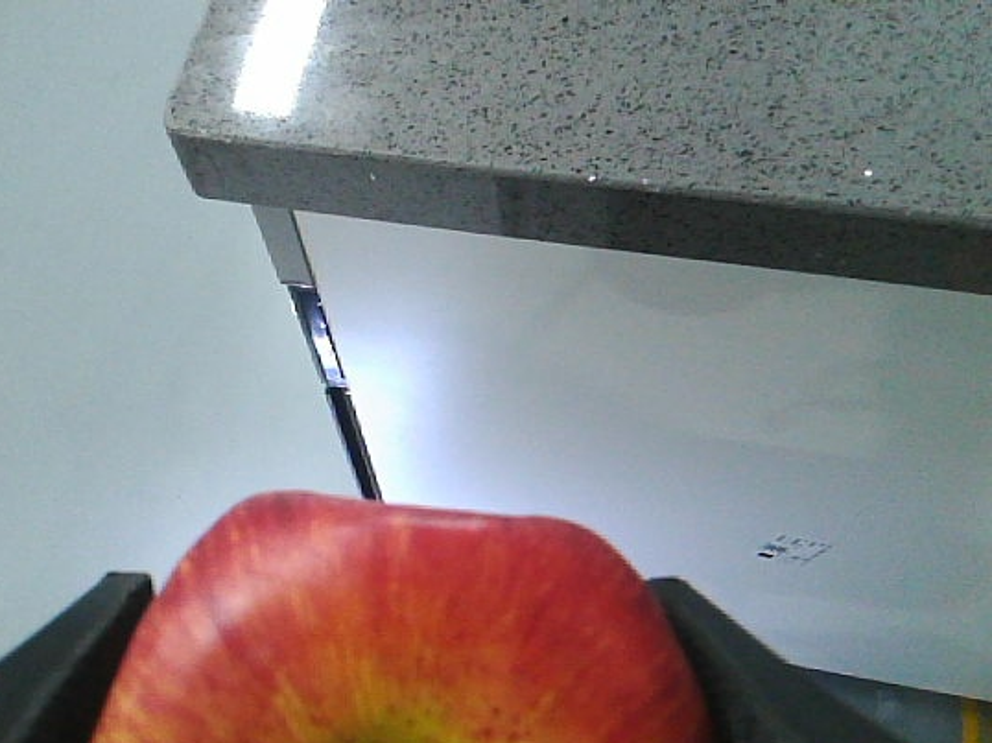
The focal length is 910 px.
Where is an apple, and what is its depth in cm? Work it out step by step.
Pixel: (371, 692)
Edge pixels: (113, 688), (697, 688)
Apparent span = 697 - 113 = 584 px
True span ≈ 5.8 cm
Depth = focal length · true span / apparent span = 910 · 5.8 / 584 = 9.0 cm
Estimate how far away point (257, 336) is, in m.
1.304
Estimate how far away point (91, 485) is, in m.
1.224
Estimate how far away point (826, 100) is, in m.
0.331
